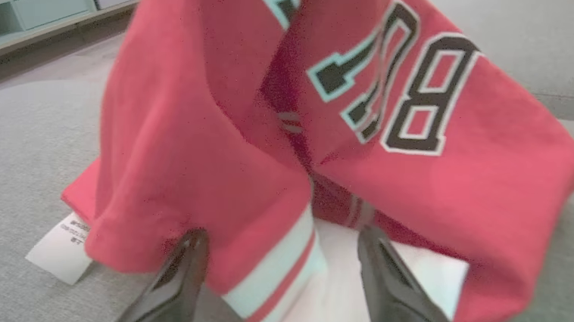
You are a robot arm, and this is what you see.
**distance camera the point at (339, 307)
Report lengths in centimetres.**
11.4 centimetres

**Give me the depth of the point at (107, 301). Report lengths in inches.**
6.3 inches

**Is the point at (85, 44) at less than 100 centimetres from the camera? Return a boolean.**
false

